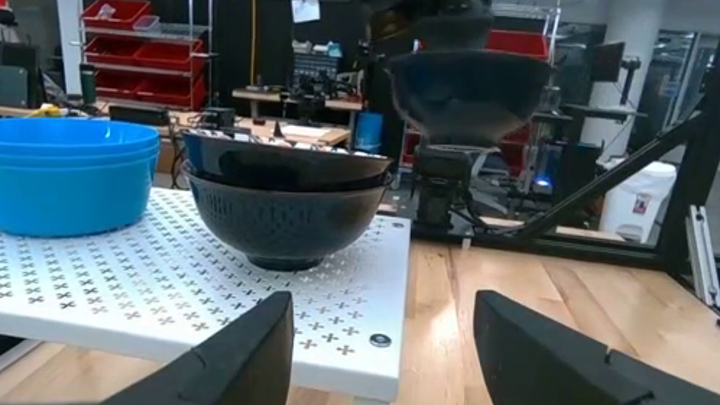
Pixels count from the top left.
> offset fingertips→the blue mini bowl at (54, 162), gripper frame, all three axes
It needs 17.3 centimeters to the left, 0.5 centimeters up and 16.0 centimeters forward.
